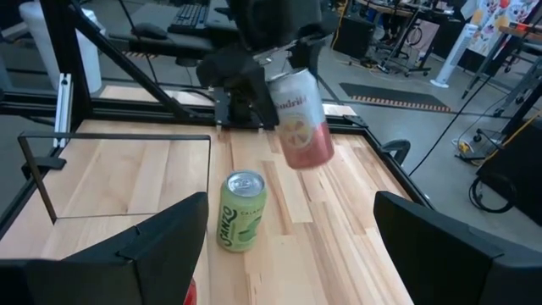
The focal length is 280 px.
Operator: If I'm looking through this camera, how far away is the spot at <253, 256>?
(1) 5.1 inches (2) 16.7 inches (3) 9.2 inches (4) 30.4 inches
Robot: (2) 16.7 inches
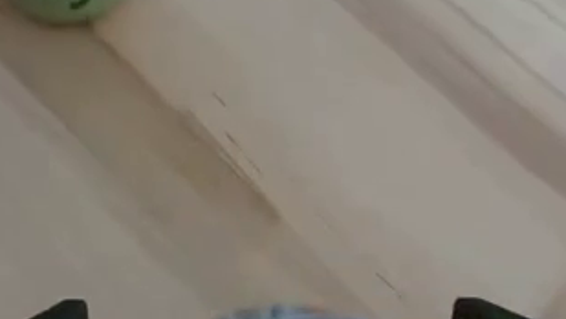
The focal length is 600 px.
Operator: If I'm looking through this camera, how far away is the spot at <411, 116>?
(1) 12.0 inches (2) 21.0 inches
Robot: (1) 12.0 inches
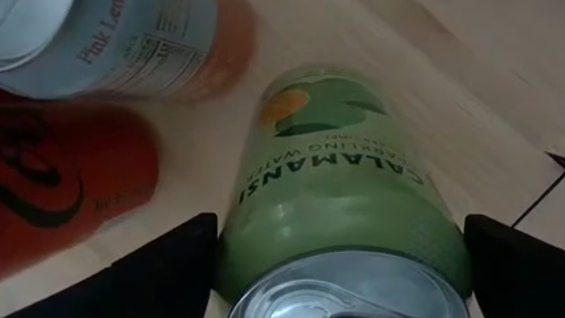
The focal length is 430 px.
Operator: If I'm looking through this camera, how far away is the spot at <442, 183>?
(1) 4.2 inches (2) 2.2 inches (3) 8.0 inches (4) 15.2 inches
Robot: (3) 8.0 inches
